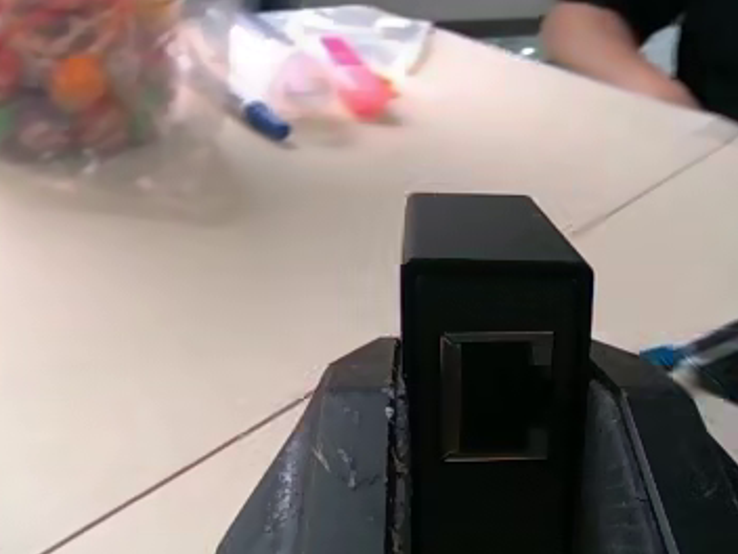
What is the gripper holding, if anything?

It is holding a black rectangular block with a square opening in its face.

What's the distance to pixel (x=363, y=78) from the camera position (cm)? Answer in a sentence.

Seen from the camera, pixel (x=363, y=78) lies at a depth of 49.9 centimeters.

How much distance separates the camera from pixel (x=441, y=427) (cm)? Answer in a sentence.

The range from the camera to pixel (x=441, y=427) is 8.3 centimeters.

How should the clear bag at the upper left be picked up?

Gently, by the gathered plastic, without squeezing the contents.

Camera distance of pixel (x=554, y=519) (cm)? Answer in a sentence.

The image puts pixel (x=554, y=519) at a depth of 8.4 centimeters.

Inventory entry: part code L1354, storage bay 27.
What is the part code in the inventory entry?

L1354

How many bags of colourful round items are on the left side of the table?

One

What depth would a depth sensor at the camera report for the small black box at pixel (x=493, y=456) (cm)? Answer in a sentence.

The estimated depth of the small black box at pixel (x=493, y=456) from the camera is 8.3 centimeters.

